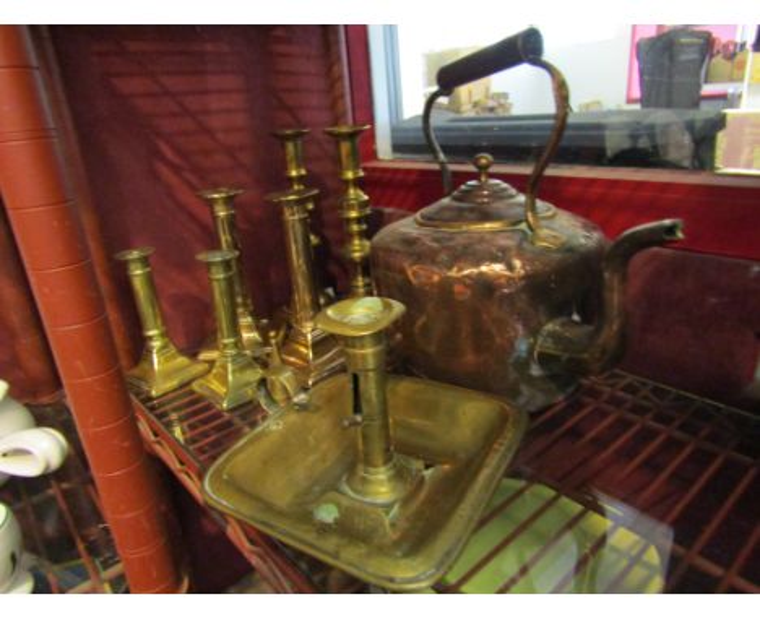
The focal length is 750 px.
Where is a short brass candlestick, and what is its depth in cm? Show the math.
Pixel: (371, 396)
Endpoints: (356, 299), (385, 503)
Size in the image = √((385 − 356)² + (503 − 299)²) = 206 px
Physical size ≈ 13.0 cm
Distance from the camera = focal length × physical size ÷ size in the image = 750 × 13.0 ÷ 206 = 47.3 cm
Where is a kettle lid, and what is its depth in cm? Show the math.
Pixel: (479, 205)
Endpoints: (416, 215), (552, 206)
Size in the image = √((552 − 416)² + (215 − 206)²) = 136 px
Physical size ≈ 10.2 cm
Distance from the camera = focal length × physical size ÷ size in the image = 750 × 10.2 ÷ 136 = 56.2 cm
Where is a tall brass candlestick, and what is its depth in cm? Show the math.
Pixel: (304, 296)
Endpoints: (291, 190), (314, 382)
Size in the image = √((314 − 291)² + (382 − 190)²) = 193 px
Physical size ≈ 17.4 cm
Distance from the camera = focal length × physical size ÷ size in the image = 750 × 17.4 ÷ 193 = 67.6 cm
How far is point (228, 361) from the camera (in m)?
0.652
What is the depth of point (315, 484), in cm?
52.7
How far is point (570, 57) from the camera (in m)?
0.766
